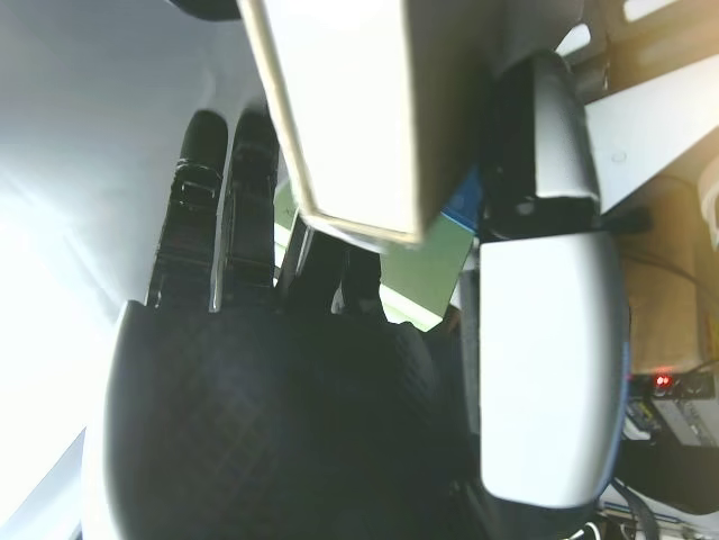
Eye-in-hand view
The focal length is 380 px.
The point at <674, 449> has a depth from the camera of 0.783 m.
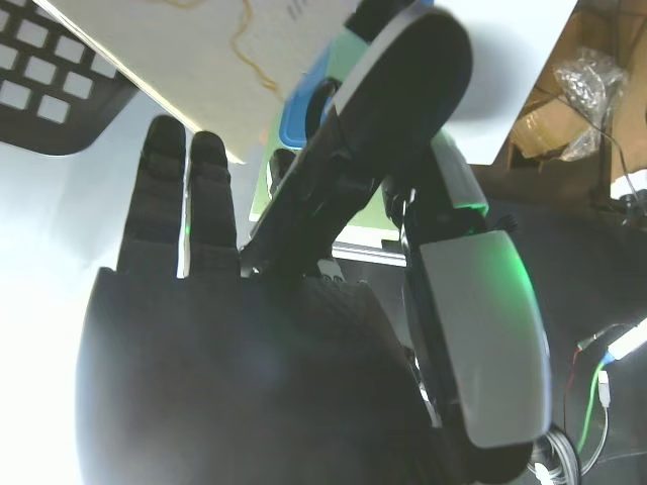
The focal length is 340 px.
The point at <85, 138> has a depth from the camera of 0.209 m.
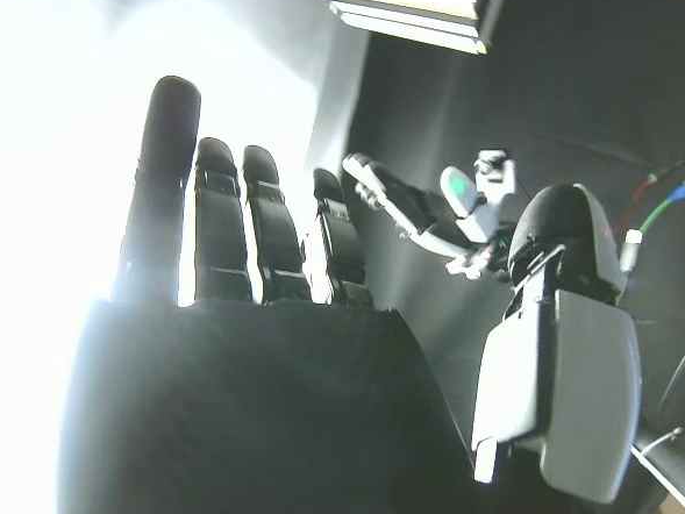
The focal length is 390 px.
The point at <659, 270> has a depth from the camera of 0.748 m.
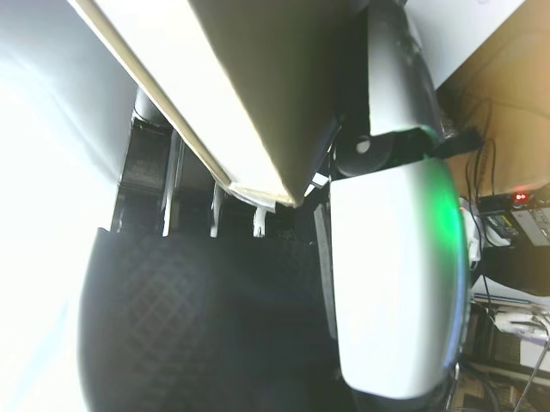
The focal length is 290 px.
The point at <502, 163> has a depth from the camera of 0.731 m.
